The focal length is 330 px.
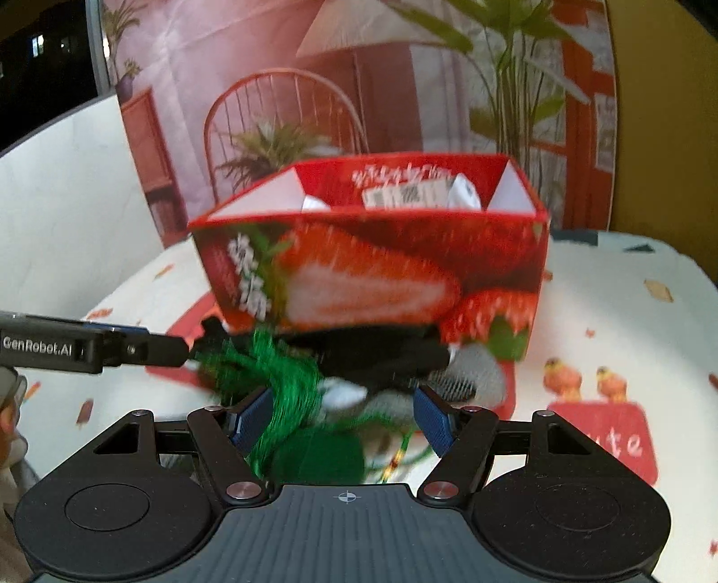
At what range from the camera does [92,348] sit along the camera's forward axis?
128 millimetres

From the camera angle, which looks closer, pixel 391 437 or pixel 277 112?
pixel 391 437

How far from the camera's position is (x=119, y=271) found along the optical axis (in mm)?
1111

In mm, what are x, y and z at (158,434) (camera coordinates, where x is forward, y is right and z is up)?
(77, -51, -32)

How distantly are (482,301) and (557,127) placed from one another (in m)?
0.495

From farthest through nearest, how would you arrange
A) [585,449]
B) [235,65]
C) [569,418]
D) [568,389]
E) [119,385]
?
[235,65], [119,385], [568,389], [569,418], [585,449]

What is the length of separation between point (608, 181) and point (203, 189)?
3.184 ft

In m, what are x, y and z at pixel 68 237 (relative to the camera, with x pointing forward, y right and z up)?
(0.913, -1.039, 0.289)

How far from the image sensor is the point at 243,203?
1.187ft

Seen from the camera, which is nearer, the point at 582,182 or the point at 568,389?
the point at 568,389

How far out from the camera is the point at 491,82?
464mm

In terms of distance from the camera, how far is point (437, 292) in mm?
254

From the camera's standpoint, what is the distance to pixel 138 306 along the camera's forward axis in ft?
1.476

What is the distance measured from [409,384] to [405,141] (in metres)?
0.544

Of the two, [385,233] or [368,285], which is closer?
[385,233]

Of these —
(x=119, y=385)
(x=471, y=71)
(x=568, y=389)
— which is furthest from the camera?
(x=471, y=71)

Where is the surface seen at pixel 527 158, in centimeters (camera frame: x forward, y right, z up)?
(52.9, 34.3, 29.9)

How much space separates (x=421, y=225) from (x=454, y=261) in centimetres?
3.6

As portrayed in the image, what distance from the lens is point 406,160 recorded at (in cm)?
40.9

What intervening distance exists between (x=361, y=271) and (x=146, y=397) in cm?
24.9

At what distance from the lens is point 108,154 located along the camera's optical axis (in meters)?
0.904

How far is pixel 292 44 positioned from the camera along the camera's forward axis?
0.517m

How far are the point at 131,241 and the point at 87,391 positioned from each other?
1.021m
